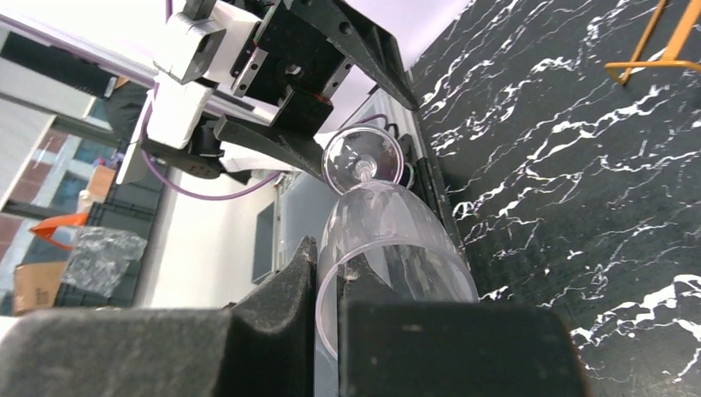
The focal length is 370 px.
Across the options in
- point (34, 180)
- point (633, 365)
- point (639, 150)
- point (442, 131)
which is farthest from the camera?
point (34, 180)

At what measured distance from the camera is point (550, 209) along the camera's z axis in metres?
0.43

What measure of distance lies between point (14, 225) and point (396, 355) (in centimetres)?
289.5

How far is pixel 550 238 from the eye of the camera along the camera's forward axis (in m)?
0.42

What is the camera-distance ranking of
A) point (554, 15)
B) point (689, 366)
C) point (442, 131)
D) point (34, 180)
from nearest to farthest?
1. point (689, 366)
2. point (554, 15)
3. point (442, 131)
4. point (34, 180)

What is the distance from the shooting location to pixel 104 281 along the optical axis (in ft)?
6.31

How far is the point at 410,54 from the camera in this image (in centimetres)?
77.7

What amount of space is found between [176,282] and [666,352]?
224.0cm

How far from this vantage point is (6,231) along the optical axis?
2.11 meters

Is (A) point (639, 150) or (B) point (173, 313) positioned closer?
(B) point (173, 313)

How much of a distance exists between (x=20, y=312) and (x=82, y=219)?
1.781ft

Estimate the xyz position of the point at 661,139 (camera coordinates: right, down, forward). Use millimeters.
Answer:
(308, -59, 362)

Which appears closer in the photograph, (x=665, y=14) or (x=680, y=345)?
(x=680, y=345)

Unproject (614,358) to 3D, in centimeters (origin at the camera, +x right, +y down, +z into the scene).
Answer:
(24.6, 15.0, 34.0)

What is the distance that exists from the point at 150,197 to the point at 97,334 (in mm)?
2617

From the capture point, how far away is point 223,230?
2.46 meters

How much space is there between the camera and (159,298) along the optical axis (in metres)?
2.03

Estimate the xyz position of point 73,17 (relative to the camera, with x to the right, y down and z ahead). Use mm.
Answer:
(-498, -325, 665)

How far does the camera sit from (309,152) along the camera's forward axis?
0.34 meters

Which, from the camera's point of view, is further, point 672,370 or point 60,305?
point 60,305

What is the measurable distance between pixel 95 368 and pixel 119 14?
0.85 m

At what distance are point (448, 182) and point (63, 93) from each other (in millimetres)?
3162

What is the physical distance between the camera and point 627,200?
37.1 cm
